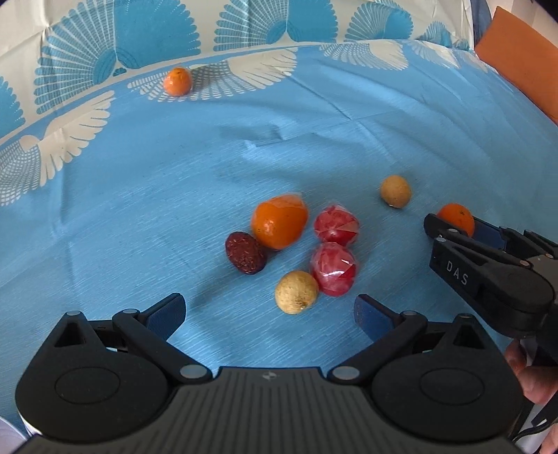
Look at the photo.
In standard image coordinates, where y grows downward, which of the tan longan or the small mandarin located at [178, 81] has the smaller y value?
the small mandarin

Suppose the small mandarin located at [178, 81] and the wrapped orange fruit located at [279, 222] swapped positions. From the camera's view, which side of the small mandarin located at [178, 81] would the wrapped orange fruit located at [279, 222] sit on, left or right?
left

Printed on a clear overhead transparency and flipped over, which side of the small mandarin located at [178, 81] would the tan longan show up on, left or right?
left

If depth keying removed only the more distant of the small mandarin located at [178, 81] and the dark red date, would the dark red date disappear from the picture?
no

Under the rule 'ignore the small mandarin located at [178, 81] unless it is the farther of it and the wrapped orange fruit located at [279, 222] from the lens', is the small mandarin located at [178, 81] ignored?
no

